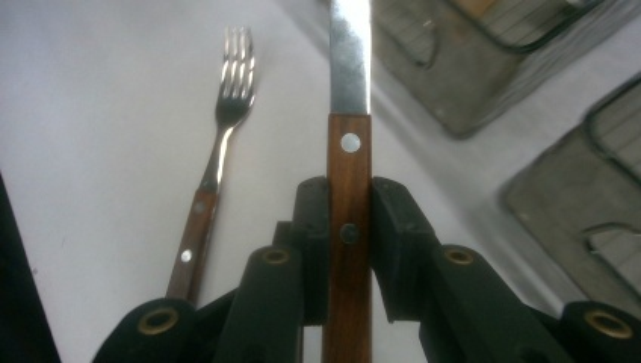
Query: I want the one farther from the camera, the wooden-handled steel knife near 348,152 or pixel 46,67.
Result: pixel 46,67
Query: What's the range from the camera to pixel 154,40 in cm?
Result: 24 cm
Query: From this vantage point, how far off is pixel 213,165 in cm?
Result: 20 cm
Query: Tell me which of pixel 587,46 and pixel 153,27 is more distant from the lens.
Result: pixel 153,27
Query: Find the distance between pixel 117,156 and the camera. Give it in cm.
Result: 21 cm
